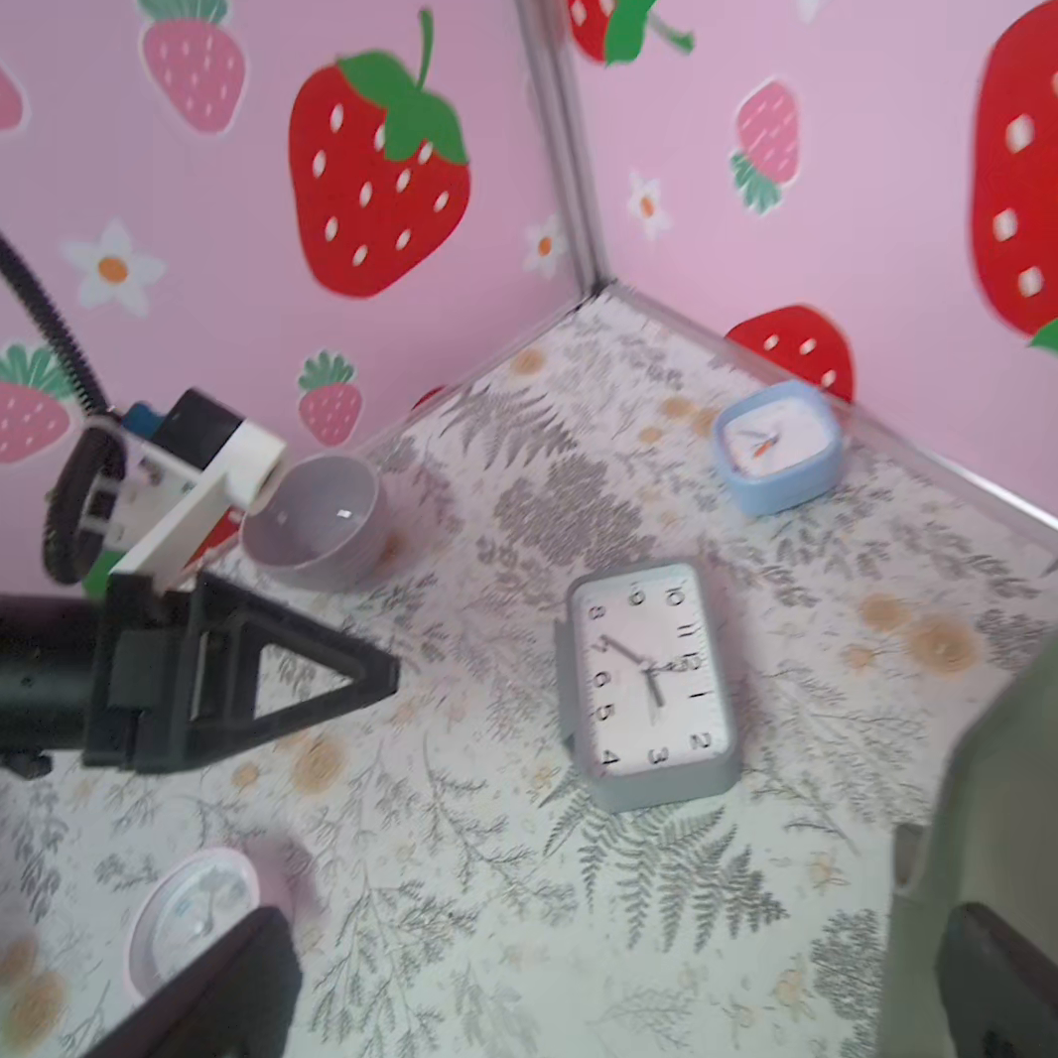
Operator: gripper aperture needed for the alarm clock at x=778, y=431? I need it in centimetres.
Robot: 9.6
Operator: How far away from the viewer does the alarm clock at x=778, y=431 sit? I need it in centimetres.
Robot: 52.6
